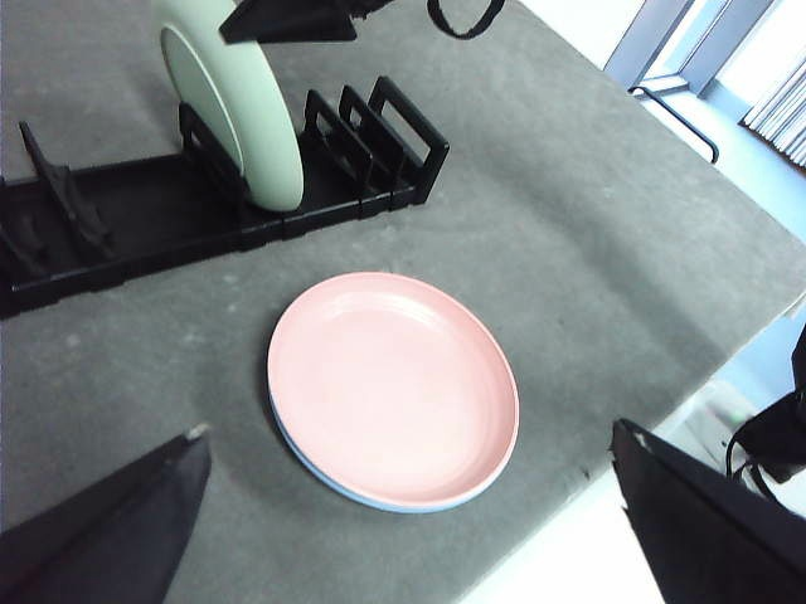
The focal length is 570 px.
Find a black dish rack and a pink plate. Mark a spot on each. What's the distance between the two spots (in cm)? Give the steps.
Black dish rack: pixel (125, 227), depth ≈ 47.8 cm
Pink plate: pixel (391, 384), depth ≈ 46.4 cm
Difference across the image ≈ 25.6 cm
Depth difference = 47.8 - 46.4 = 1.4 cm
Straight-line distance = sqrt(difference across the image^2 + depth difference^2) = sqrt(25.6^2 + 1.4^2) = 25.6 cm
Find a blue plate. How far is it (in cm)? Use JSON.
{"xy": [363, 500], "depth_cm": 37.6}
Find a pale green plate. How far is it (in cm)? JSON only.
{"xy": [244, 112], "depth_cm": 38.4}
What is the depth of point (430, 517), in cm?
41.5
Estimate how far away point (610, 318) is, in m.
0.615
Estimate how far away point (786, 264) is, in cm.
80.9
